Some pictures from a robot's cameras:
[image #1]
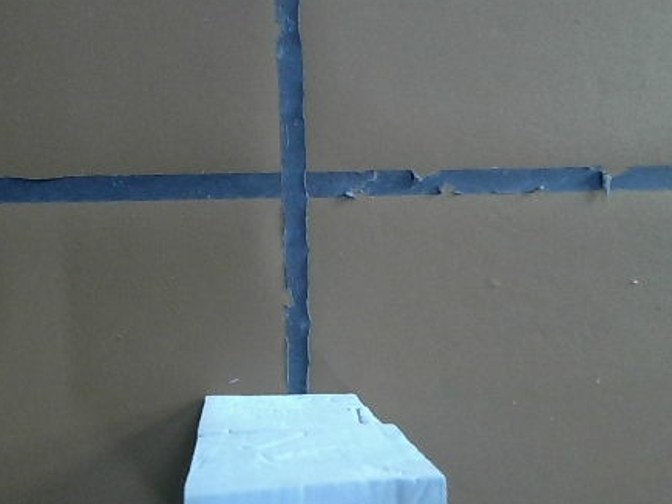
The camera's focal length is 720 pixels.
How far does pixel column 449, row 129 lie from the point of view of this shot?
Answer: 11.3 in
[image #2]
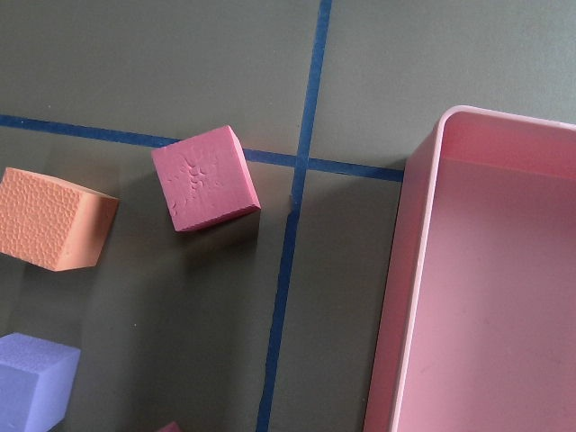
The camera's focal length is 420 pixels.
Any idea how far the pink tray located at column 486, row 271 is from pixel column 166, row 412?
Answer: 11.6 in
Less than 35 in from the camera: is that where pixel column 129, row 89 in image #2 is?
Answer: yep
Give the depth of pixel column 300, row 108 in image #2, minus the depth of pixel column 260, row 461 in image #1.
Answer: 6.8 in
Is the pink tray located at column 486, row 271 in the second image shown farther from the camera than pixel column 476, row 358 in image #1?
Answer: yep
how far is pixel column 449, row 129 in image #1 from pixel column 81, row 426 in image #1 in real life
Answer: 7.2 in
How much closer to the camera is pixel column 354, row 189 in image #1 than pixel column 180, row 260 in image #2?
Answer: 2.8 in
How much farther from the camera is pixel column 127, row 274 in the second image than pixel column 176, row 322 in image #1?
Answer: 3.1 in
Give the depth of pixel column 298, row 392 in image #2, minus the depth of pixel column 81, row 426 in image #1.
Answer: 3.1 in
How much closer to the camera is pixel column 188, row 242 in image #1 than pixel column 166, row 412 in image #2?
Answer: 3.0 in
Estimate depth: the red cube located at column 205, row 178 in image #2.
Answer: 11.8 in
